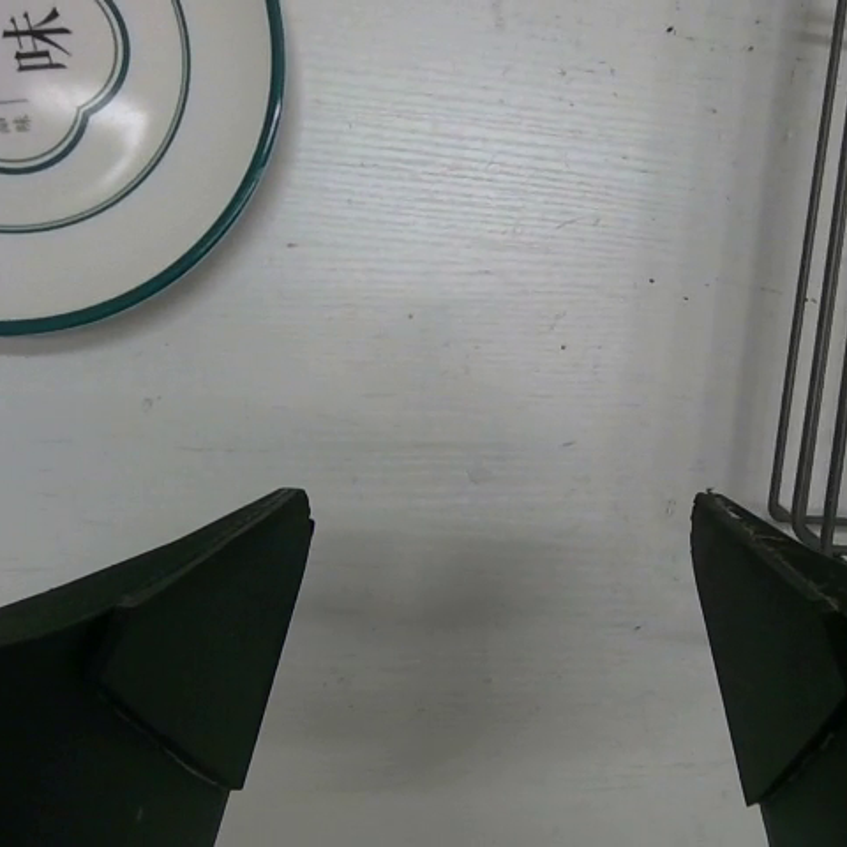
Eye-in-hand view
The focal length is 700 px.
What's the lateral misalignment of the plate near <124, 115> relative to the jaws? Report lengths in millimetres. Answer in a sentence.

Measured sideways from the fingers, the position of the plate near <124, 115> is 130 mm left.

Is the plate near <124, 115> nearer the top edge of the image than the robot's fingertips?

Yes.

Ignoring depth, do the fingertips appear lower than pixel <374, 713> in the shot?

No.

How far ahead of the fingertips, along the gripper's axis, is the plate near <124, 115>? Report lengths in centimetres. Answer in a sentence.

Counting only the direction the gripper points, the plate near <124, 115> is ahead of the jaw tips by 14.6 cm.

